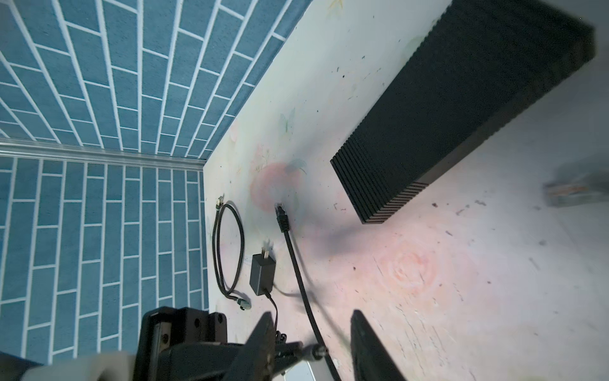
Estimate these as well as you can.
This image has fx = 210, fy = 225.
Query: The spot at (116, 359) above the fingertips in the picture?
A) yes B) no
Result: B
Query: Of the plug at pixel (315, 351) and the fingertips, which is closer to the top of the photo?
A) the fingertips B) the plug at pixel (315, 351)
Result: A
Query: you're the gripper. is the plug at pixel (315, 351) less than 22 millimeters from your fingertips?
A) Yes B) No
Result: B
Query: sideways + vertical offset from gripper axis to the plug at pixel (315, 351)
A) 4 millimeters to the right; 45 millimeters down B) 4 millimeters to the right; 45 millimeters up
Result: A
